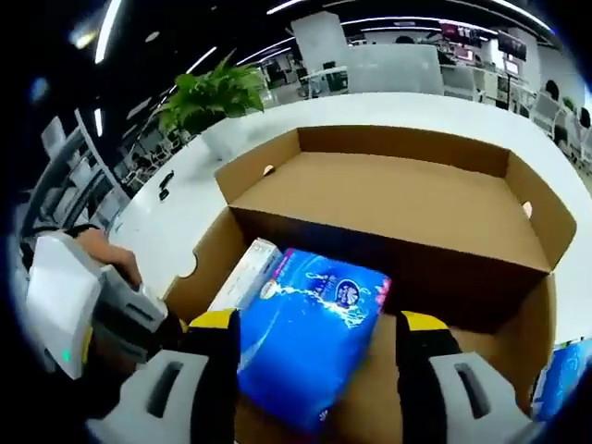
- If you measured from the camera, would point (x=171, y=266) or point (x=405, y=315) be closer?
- point (x=405, y=315)
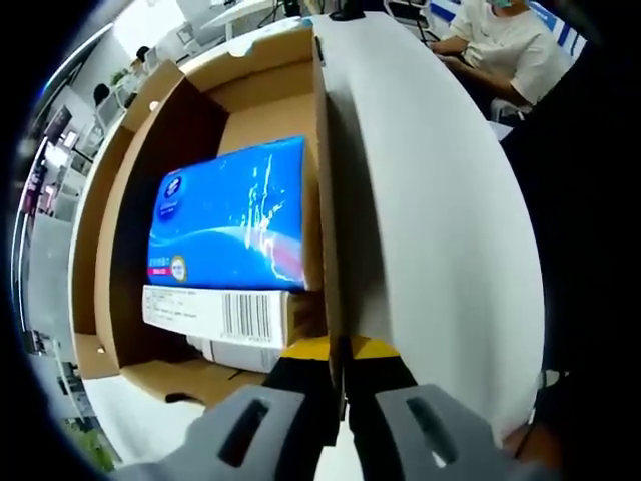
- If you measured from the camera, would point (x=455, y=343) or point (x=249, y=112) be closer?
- point (x=455, y=343)
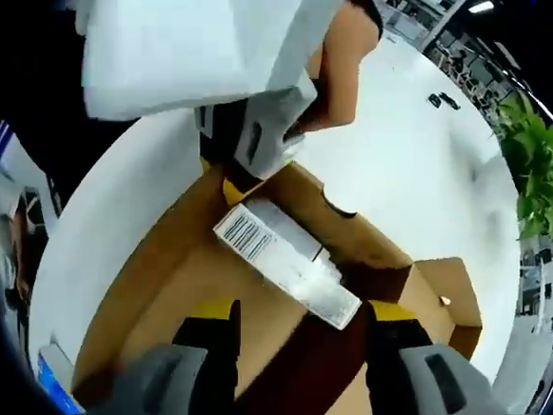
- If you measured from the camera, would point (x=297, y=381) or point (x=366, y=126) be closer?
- point (x=297, y=381)
